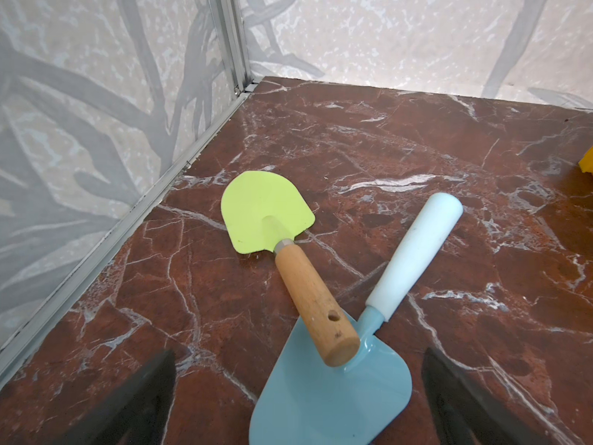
Seen from the camera, the surface at (486, 239) lies at a depth of 0.203 m.
The camera depth at the surface at (504, 415) is 0.063 m.
The surface at (205, 118) appears at a camera distance of 0.403 m.
Comparing the surface at (495, 383) and the surface at (184, 153), the more distant object is the surface at (184, 153).
The surface at (399, 101) is at a depth of 0.336 m.
The surface at (545, 23) lies at roughly 0.289 m from the camera.
